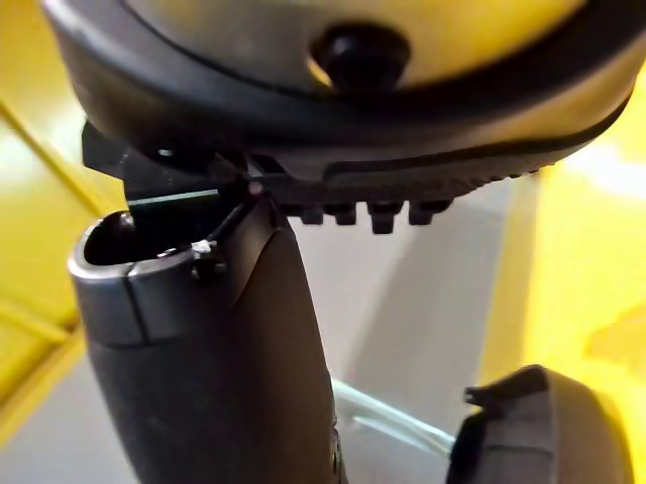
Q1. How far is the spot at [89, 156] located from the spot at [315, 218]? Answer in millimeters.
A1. It comes to 76 mm.

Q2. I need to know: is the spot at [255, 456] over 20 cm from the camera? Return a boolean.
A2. false

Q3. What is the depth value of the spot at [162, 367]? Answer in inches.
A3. Roughly 1.9 in.

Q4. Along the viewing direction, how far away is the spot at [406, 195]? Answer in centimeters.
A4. It's about 7.9 cm away.

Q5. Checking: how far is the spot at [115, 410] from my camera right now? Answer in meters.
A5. Approximately 0.051 m.

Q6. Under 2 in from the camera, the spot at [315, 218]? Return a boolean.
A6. false

